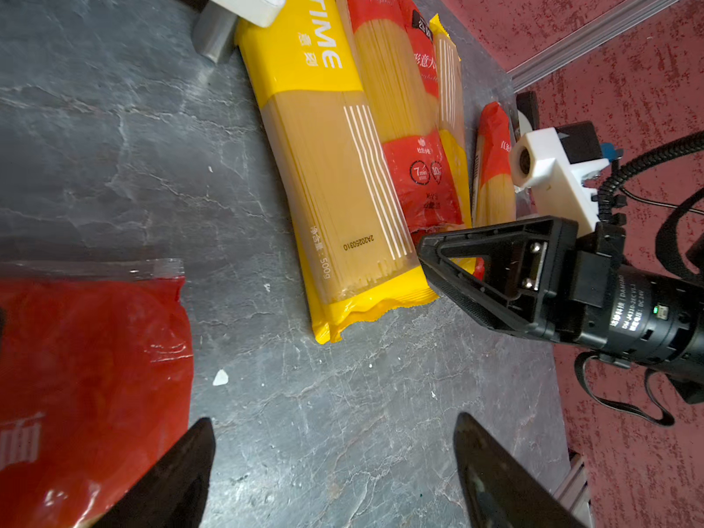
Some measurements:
The gripper, to aim squarely at the red bag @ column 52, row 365, must move in the image up.
Measured along the approach axis, the fingertips are short of the yellow box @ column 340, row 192 by 13.7 centimeters.
Pointing the fingers straight at the yellow box calls for a shift of 0.7 centimeters to the right and 3.8 centimeters up.
The scene depth at the red bag is 10.3 centimeters.
The left/right gap between the gripper fingers and the red bag measures 9.7 centimeters to the left.
